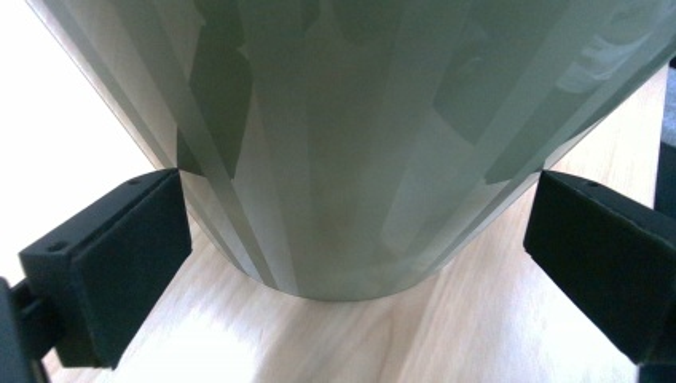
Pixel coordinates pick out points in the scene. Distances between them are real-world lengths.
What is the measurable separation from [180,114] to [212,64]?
19mm

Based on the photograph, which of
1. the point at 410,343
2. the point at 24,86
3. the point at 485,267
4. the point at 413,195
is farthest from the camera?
the point at 24,86

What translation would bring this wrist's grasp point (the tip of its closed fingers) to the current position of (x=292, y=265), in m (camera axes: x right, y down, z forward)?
(-0.021, 0.032, 0.020)

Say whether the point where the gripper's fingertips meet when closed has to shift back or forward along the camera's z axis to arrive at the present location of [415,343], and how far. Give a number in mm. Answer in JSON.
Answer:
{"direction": "forward", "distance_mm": 42}

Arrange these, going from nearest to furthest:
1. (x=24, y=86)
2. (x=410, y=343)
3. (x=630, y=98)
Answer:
(x=410, y=343), (x=24, y=86), (x=630, y=98)

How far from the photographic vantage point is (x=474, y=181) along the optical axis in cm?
8.9

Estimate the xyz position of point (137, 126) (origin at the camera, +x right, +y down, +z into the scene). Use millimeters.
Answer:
(-53, -17, 90)

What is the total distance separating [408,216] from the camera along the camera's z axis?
0.099m

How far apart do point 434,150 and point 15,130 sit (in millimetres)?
255

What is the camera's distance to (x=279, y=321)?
152 millimetres

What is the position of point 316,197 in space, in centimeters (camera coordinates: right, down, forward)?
(-0.6, 0.1, 9.0)

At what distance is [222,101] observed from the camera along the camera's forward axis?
0.068 meters

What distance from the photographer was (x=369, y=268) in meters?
0.128

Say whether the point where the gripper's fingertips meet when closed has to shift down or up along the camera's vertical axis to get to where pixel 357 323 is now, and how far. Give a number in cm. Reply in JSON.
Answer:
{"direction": "down", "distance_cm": 6.3}

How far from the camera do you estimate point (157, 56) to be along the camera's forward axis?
0.208ft

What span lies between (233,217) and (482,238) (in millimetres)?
135

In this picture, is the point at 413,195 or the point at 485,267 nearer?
the point at 413,195

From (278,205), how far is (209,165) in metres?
0.021

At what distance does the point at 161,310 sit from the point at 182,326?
0.013 metres

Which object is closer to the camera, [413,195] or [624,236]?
[624,236]

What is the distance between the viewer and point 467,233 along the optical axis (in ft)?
0.416

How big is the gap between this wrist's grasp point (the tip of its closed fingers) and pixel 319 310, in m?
0.076

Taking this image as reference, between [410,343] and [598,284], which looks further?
[410,343]

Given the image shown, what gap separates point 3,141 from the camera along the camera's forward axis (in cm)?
20.2

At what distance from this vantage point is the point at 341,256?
0.388ft

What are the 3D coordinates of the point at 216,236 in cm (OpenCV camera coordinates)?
(-4.8, 1.8, 13.6)

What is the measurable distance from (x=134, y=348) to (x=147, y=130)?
0.104 meters
